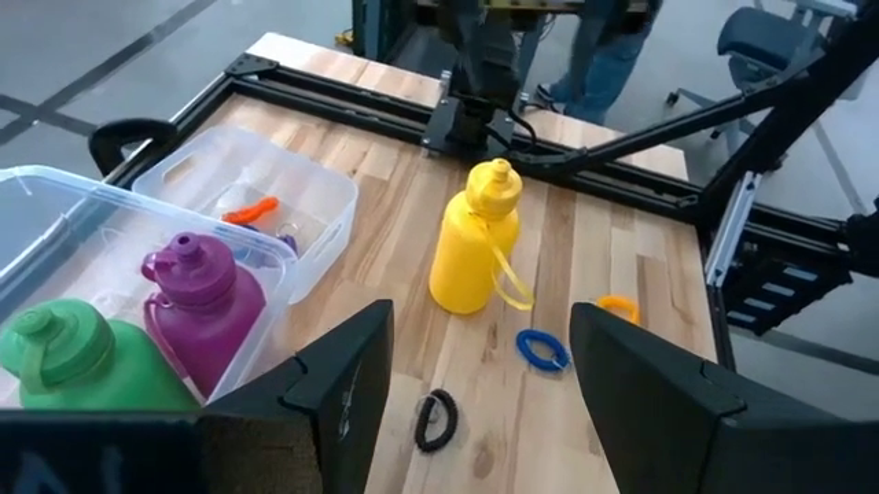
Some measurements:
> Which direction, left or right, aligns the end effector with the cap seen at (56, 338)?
Left.
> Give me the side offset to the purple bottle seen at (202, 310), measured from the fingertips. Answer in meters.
Left by 0.170 m.
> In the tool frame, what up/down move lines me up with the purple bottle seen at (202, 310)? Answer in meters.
Down by 0.082 m.
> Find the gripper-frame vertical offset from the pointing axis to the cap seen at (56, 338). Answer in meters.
Down by 0.069 m.
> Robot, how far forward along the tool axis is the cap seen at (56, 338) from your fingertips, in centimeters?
About 10.9 cm.
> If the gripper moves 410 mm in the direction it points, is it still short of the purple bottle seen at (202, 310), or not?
No.
